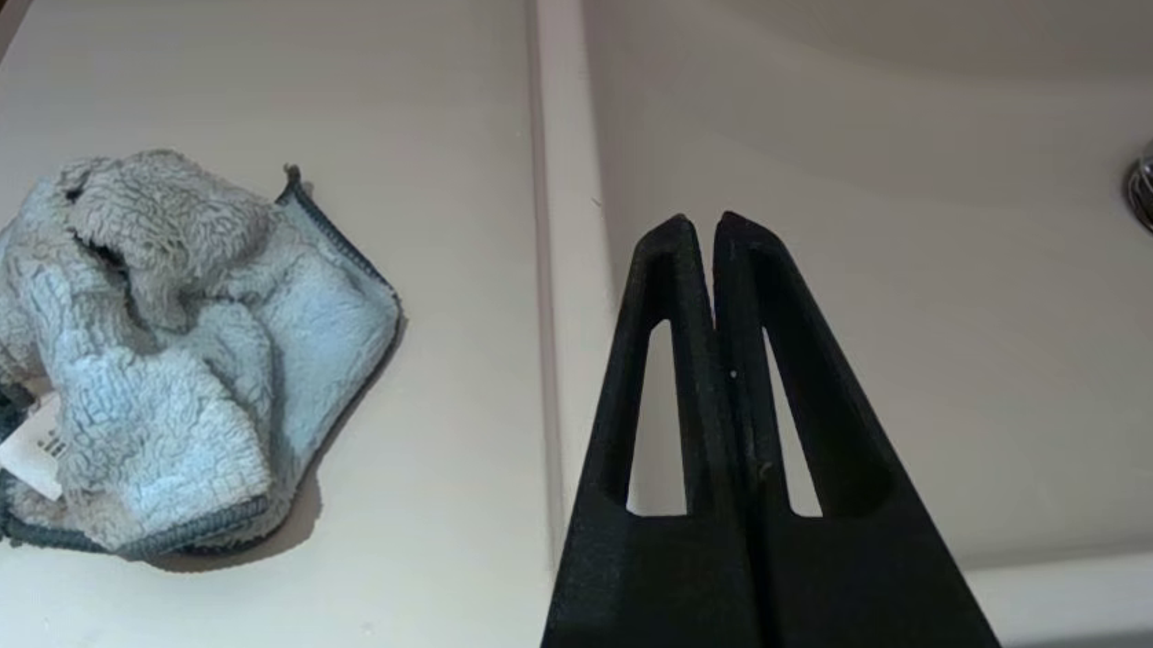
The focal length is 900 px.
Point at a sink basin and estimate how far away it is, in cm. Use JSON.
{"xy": [884, 14], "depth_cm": 44.1}
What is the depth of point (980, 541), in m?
0.28
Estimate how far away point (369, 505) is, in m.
0.26
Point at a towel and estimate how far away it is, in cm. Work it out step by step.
Location: (175, 299)
Edges: (8, 226), (294, 496)
Apparent size = sqrt((294 - 8)^2 + (496 - 226)^2) = 393 px
True size: about 10.8 cm
Depth = focal length * true size / apparent size = 900 * 10.8 / 393 = 24.7 cm
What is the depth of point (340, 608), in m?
0.24
